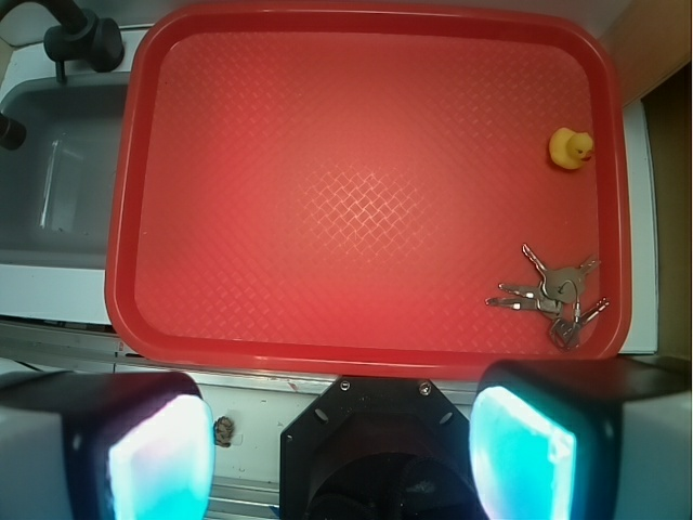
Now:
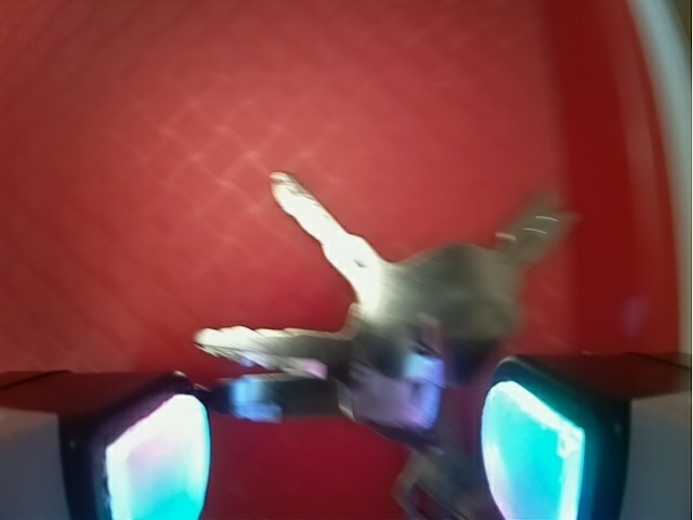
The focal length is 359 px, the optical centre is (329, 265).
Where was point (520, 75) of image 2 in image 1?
[589, 218]
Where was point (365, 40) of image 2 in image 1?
[545, 207]
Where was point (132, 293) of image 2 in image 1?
[482, 269]
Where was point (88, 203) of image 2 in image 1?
[472, 245]
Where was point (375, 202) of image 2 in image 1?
[546, 252]
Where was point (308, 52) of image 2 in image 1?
[530, 210]
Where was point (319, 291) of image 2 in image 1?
[530, 274]
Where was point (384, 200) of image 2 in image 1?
[549, 252]
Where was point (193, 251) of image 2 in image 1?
[498, 260]
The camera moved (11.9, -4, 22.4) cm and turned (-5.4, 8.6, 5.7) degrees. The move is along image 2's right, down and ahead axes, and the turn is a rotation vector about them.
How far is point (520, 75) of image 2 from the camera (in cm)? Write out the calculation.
Match in image 1: (589, 218)
Lens distortion: too large to triangulate
Depth ≈ 8.3 cm
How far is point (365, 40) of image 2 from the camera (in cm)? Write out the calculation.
Match in image 1: (545, 207)
Lens distortion: too large to triangulate
Depth ≈ 7.9 cm
